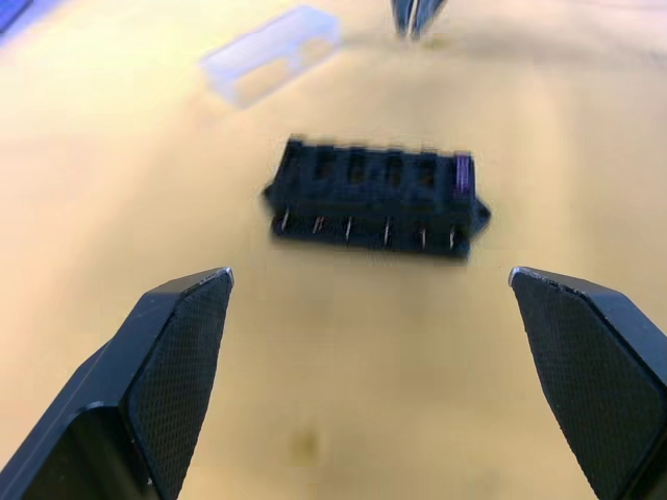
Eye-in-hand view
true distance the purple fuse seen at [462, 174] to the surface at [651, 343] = 12 centimeters
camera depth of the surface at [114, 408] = 5 centimeters
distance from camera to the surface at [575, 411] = 8 centimeters
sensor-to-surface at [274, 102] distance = 26 centimeters
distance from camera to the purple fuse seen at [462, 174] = 18 centimeters
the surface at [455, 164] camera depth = 18 centimeters
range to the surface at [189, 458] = 7 centimeters
